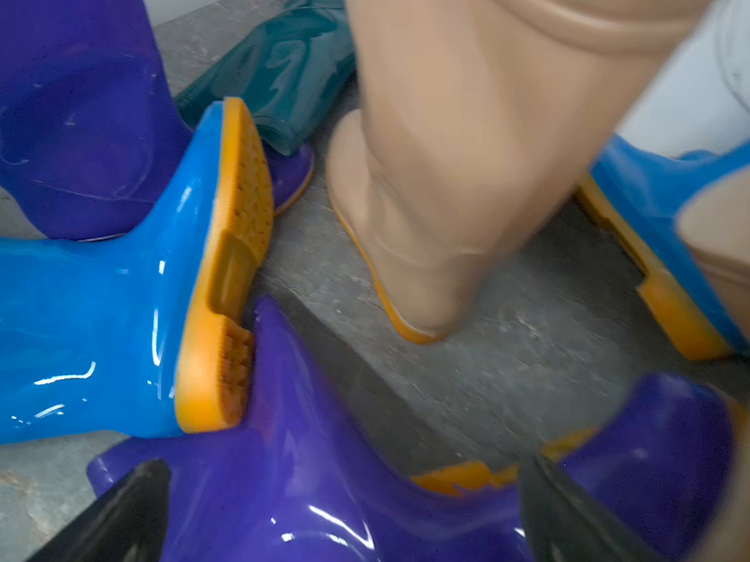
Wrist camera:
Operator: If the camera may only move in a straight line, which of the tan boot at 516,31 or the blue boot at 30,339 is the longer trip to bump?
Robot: The blue boot
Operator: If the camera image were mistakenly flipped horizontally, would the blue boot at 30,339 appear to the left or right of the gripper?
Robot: Right
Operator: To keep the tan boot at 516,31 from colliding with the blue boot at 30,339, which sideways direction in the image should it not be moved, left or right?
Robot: Left
